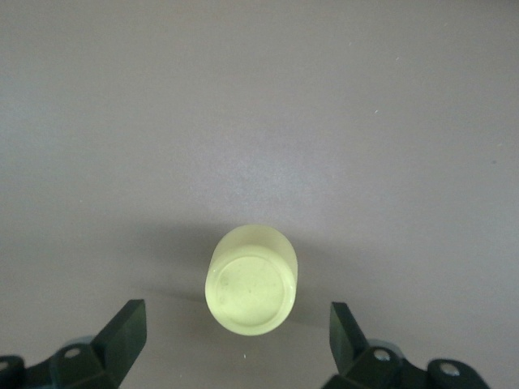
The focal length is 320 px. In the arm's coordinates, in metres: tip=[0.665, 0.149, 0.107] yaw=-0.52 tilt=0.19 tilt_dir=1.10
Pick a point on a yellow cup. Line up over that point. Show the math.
Yellow cup: at (252, 288)
Going straight down, the gripper lands at: (244, 296)
Offset right in the image ≈ 0.005 m
Offset up in the image ≈ 0.005 m
Image right, in the arm's axes = (cos(yaw), sin(yaw)) = (cos(-0.52), sin(-0.52)) = (0.868, -0.497)
Image up, in the arm's axes = (-sin(yaw), cos(yaw)) = (0.497, 0.868)
Move = offset right * image right + offset up * image up = 0.005 * (0.868, -0.497) + 0.005 * (0.497, 0.868) = (0.007, 0.002) m
Target = tip + move = (0.665, 0.149) + (0.007, 0.002) = (0.672, 0.151) m
Length of the move = sqrt(0.007^2 + 0.002^2) = 0.007 m
Lined up to begin with (within 0.02 m)? 0.007 < 0.02, so yes
